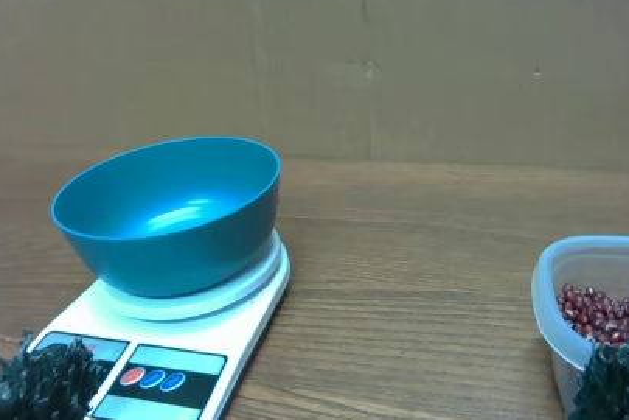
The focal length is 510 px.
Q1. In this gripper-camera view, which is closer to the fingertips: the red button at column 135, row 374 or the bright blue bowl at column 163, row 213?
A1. the red button

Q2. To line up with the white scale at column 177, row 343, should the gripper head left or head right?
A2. left

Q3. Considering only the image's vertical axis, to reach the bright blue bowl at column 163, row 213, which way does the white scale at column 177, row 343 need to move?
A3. up

